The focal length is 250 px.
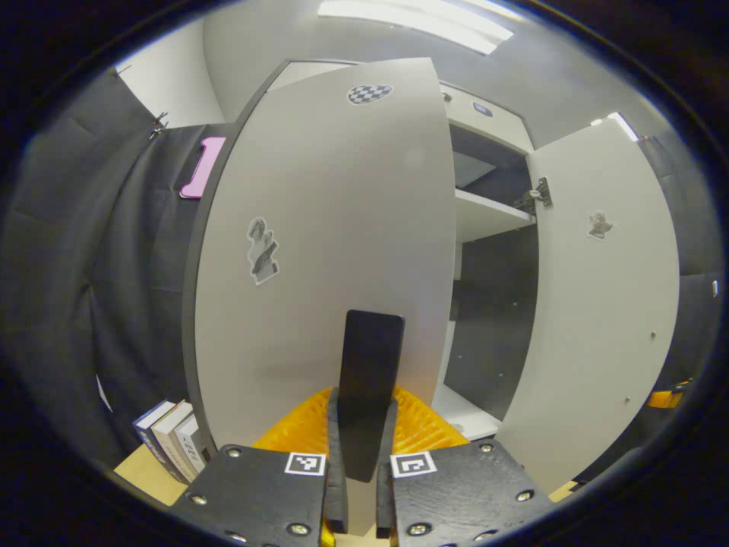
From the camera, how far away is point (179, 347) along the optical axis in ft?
1.855

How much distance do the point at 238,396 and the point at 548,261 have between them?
1.577ft

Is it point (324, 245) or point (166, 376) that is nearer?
point (324, 245)

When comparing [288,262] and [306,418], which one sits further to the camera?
[288,262]

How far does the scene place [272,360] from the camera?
0.158m

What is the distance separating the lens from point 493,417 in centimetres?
37.9

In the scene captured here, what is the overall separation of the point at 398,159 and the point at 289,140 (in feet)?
0.368

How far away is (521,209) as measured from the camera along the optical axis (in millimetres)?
412

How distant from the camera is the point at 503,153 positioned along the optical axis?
38.3 centimetres

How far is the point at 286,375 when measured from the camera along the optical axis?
15.4cm

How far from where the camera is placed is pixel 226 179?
200 mm

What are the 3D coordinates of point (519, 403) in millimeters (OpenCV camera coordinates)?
(289, 268, 317)

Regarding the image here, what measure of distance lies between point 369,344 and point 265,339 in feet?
0.290

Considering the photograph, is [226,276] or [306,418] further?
[226,276]

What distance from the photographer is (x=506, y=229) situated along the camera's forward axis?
451mm

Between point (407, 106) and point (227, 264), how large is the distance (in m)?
0.235

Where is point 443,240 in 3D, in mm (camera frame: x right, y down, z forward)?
(52, -25, 152)
